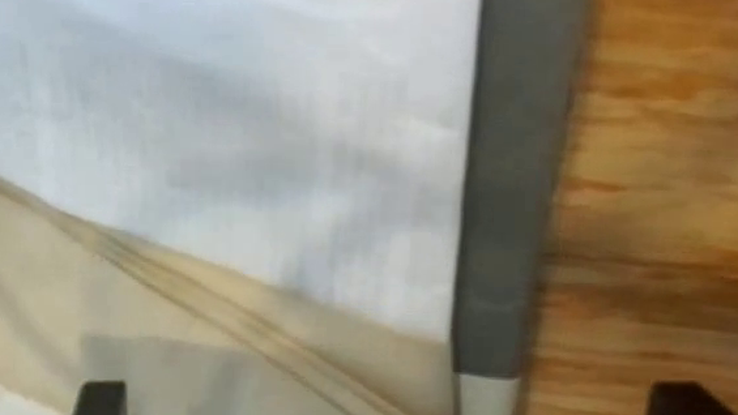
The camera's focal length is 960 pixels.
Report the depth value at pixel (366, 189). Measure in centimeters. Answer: 16.6cm
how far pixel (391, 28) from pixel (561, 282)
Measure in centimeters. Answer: 5.2cm
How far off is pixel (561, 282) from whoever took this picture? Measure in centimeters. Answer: 17.1cm
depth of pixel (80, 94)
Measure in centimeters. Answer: 16.8cm
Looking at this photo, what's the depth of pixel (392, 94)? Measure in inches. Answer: 6.3in
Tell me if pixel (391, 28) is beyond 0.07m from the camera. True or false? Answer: True
